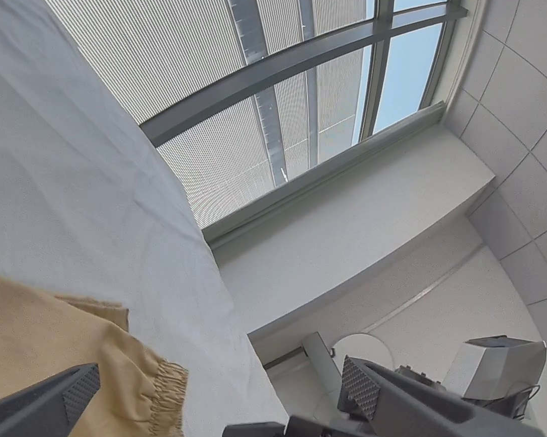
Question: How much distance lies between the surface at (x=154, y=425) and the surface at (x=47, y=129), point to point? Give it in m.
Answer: 0.41 m

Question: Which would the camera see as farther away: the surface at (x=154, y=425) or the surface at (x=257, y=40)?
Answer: the surface at (x=257, y=40)

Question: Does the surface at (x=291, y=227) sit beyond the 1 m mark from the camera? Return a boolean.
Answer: true

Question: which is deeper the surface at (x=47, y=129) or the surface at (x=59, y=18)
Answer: the surface at (x=59, y=18)

